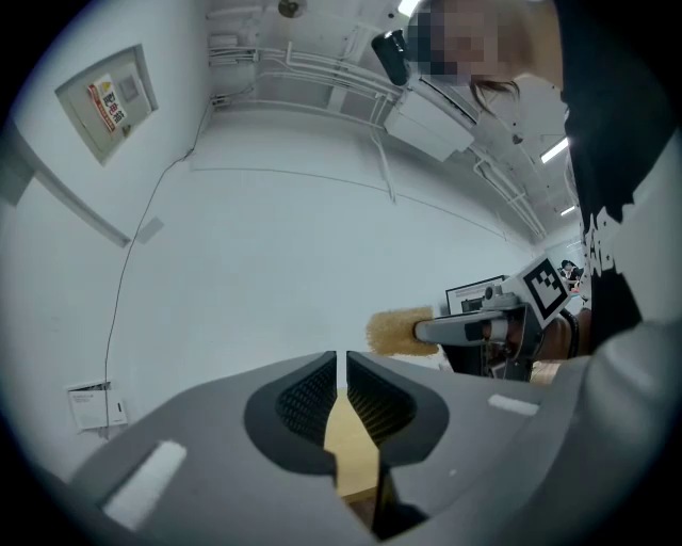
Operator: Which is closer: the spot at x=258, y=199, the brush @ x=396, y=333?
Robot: the brush @ x=396, y=333
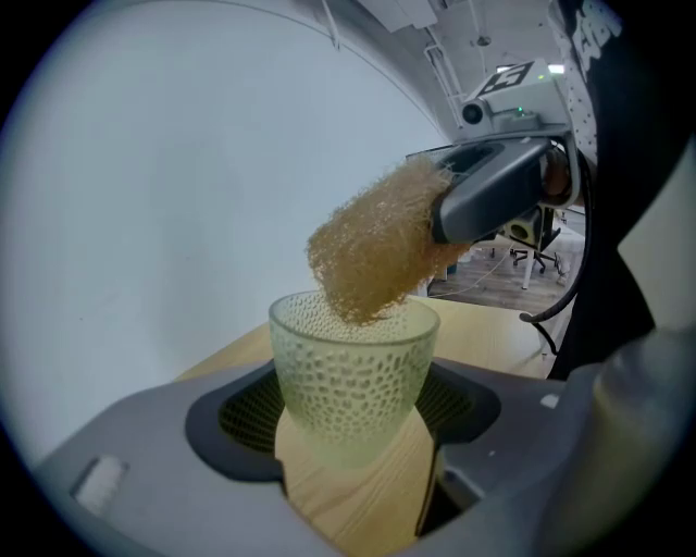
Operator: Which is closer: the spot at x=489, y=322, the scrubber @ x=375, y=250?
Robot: the scrubber @ x=375, y=250
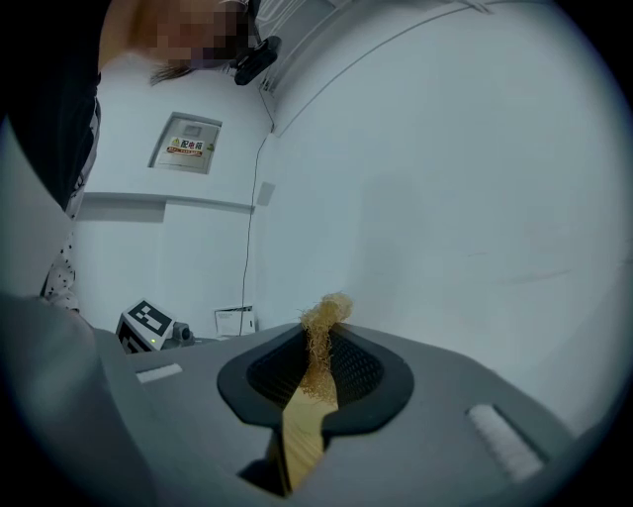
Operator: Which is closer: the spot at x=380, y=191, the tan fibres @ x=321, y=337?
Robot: the tan fibres @ x=321, y=337
